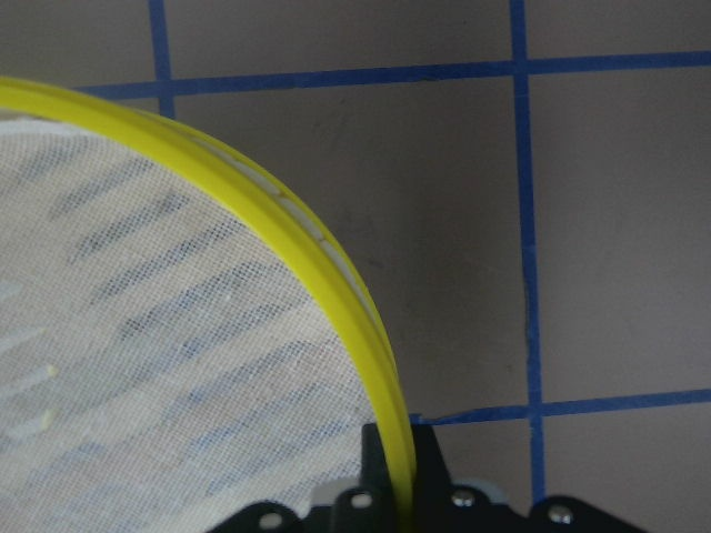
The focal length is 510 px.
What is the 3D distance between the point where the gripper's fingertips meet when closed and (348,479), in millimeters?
16

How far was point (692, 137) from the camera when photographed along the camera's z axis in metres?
0.352

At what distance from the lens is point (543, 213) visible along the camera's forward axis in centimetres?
35.4

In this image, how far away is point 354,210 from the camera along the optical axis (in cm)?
34.8

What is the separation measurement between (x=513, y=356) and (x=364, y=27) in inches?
9.70

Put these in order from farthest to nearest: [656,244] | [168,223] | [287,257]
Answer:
[656,244] > [168,223] > [287,257]

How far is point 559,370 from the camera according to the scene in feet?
1.201

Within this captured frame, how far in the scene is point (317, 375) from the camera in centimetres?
15.4

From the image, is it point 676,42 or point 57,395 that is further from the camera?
point 676,42

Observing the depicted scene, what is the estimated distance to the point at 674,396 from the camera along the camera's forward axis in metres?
0.372

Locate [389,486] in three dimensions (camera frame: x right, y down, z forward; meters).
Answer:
(0.007, 0.054, 0.124)

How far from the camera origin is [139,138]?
4.53 inches

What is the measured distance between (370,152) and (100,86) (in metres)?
0.181

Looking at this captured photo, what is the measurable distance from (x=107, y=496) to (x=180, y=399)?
0.135ft

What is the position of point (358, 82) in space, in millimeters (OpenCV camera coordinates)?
(-3, -119, 339)

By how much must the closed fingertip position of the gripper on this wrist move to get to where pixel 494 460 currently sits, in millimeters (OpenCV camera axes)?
(85, 83, 212)

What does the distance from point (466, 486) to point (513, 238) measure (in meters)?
0.261

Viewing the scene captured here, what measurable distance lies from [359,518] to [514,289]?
0.905ft

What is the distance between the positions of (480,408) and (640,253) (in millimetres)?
156

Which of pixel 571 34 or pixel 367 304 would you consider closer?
pixel 367 304

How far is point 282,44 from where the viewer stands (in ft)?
1.096

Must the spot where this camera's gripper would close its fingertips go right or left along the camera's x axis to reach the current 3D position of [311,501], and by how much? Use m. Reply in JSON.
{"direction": "left", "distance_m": 0.026}

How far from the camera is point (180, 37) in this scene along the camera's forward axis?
0.331 m

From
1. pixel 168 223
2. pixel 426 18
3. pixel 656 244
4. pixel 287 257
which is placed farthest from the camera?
pixel 656 244

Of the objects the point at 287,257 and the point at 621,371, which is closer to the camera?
the point at 287,257

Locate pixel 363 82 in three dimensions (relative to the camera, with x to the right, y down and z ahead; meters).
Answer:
(0.001, -0.119, 0.339)

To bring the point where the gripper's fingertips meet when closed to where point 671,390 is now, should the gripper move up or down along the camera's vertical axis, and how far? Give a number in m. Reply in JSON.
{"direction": "down", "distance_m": 0.032}
